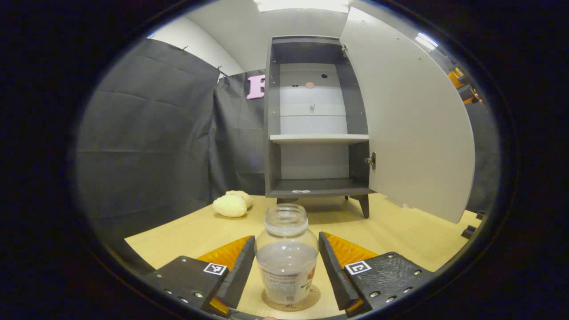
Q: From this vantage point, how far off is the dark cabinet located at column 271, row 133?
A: 20.3 in
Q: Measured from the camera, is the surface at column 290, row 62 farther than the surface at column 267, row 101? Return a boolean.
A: true
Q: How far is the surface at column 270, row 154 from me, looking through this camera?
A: 19.1 in
